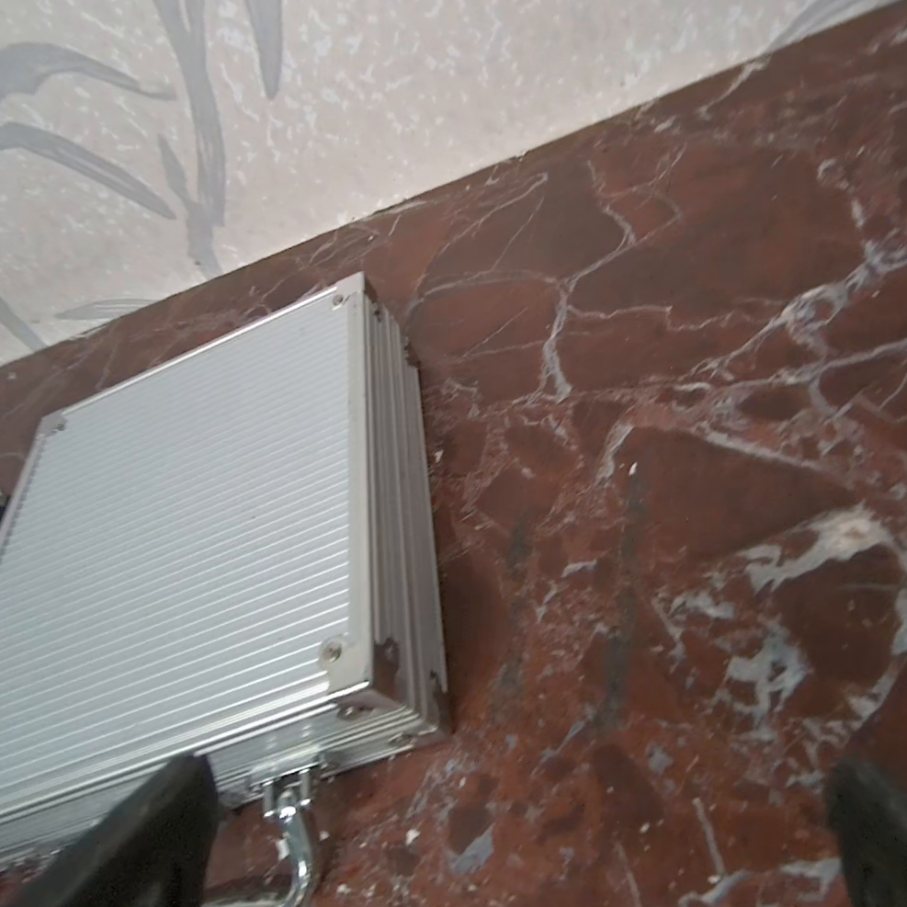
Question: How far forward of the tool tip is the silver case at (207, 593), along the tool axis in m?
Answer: 0.125 m

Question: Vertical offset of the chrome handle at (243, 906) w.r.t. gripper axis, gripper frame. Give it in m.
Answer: down: 0.160 m

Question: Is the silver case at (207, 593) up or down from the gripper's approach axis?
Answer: down

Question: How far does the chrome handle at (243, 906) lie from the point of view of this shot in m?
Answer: 0.228 m

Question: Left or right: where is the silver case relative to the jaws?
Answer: left

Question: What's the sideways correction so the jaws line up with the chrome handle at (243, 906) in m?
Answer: left: 0.101 m

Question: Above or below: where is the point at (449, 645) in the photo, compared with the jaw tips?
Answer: above

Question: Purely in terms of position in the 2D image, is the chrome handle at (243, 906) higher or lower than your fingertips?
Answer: lower

